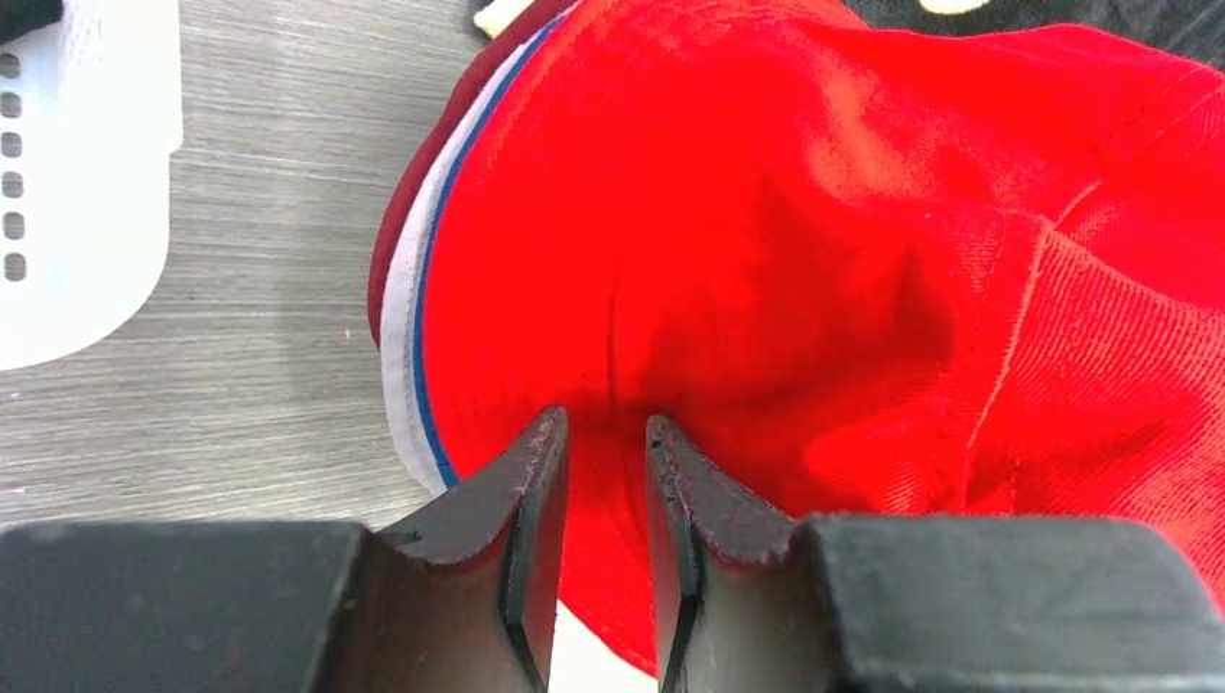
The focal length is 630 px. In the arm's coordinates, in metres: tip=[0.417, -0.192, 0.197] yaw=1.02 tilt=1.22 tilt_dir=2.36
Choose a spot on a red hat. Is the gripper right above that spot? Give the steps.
Red hat: at (831, 237)
Going straight down, the gripper lands at: (601, 425)
Gap right in the image: about 0.016 m
Gap up in the image: about 0.030 m
Image right, in the arm's axes = (cos(yaw), sin(yaw)) = (cos(1.02), sin(1.02)) = (0.523, 0.852)
Image up, in the arm's axes = (-sin(yaw), cos(yaw)) = (-0.852, 0.523)
Move = gap right * image right + gap up * image up = 0.016 * (0.523, 0.852) + 0.030 * (-0.852, 0.523) = (-0.017, 0.029) m
Goal = tip + move = (0.417, -0.192) + (-0.017, 0.029) = (0.400, -0.163) m
Length of the move = sqrt((-0.017)^2 + 0.029^2) = 0.034 m
Lined up (within 0.02 m)? 0.034 >= 0.02, so no
